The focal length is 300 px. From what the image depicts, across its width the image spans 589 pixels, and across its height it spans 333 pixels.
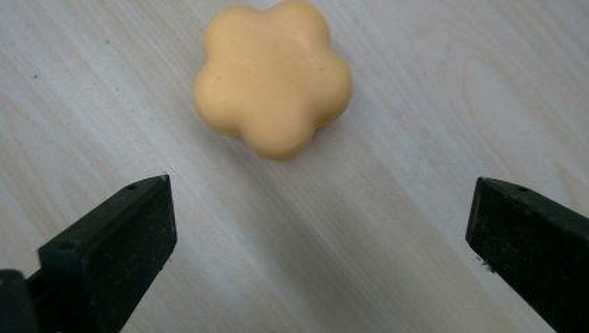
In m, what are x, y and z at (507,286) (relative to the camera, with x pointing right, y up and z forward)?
(0.106, -0.060, 0.149)

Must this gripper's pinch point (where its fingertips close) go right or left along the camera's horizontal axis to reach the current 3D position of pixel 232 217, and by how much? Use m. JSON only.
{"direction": "left", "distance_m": 0.039}

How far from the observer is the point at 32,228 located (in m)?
0.14

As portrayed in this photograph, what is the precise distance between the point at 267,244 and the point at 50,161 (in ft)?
0.37

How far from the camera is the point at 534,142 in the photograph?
152 millimetres

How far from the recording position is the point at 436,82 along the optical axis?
15.2 centimetres

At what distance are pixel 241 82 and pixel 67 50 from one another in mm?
102

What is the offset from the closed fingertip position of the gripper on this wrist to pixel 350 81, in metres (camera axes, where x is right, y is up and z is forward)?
(0.013, 0.040, 0.006)

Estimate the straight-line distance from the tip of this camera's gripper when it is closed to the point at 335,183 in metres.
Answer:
0.04

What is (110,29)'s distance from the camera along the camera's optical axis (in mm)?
149

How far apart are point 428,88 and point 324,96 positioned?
0.07m

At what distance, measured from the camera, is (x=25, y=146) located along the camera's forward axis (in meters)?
0.14

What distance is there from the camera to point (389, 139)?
0.492 feet

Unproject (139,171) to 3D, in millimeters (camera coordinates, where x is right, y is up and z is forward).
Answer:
(-75, -3, 146)

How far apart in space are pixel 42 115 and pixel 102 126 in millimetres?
29

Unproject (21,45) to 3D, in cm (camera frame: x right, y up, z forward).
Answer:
(-13.4, 5.9, 14.7)

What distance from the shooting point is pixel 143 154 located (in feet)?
0.48

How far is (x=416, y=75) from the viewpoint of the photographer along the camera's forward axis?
0.498 feet

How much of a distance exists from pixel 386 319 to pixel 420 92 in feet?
0.37

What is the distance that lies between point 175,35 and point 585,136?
0.700ft

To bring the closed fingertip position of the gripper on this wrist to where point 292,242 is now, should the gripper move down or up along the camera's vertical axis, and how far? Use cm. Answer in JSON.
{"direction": "down", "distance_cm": 3.0}

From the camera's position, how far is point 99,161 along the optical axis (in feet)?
0.48
